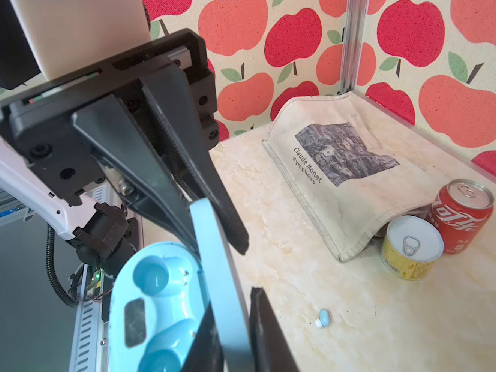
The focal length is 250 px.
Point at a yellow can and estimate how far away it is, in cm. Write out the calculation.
Pixel: (411, 251)
Opposite edges: (393, 272), (426, 221)
Size in pixels = sqrt((426 - 393)^2 + (272 - 221)^2) = 61 px
Actual size ≈ 9.3 cm
Distance from the camera = focal length * actual size / size in pixels = 250 * 9.3 / 61 = 38.1 cm
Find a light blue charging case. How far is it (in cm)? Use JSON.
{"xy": [147, 305], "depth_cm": 9.4}
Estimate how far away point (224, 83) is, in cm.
72.4
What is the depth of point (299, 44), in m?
0.741
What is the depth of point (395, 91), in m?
0.706
